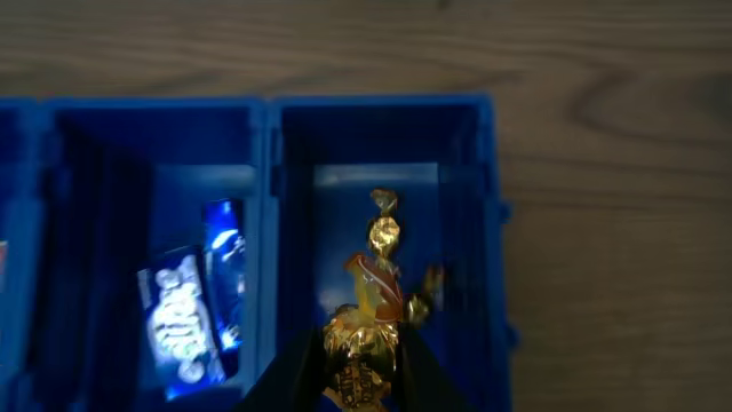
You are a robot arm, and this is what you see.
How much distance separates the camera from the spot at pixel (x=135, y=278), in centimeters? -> It's about 21.8 cm away.
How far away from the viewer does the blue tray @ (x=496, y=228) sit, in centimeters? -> The camera is 16.0 cm from the blue tray @ (x=496, y=228).
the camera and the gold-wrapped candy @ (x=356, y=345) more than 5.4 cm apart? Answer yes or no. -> yes
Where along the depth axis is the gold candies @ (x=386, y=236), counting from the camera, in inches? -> About 8.9 in from the camera.
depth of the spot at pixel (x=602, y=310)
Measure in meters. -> Somewhere near 0.236 m.
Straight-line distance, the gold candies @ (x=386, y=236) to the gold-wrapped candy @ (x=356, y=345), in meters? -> approx 0.148 m
